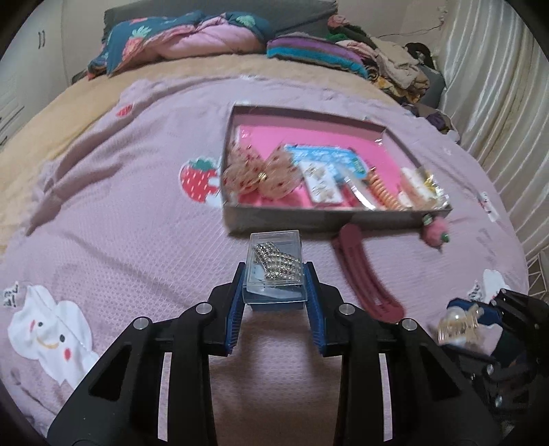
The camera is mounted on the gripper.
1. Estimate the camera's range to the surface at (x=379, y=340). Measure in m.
approximately 0.061m
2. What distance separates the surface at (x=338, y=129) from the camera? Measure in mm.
approximately 355mm
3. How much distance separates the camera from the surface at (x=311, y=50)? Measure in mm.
approximately 853mm
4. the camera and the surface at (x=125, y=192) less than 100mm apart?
no
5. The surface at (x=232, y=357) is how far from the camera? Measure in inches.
approximately 5.0in
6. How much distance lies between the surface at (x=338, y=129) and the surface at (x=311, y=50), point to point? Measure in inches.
approximately 35.1in
